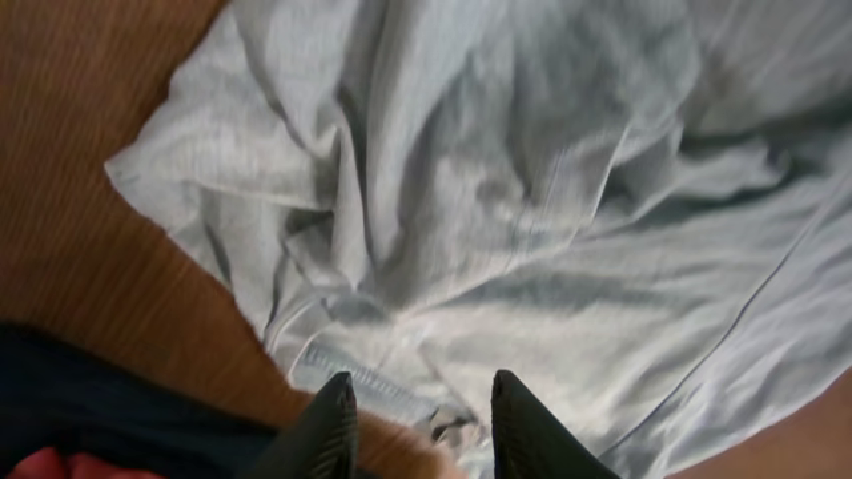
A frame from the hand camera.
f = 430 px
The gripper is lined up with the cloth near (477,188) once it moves 1.7 cm to the right and 2.5 cm up.
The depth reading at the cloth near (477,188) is 14.3 cm.
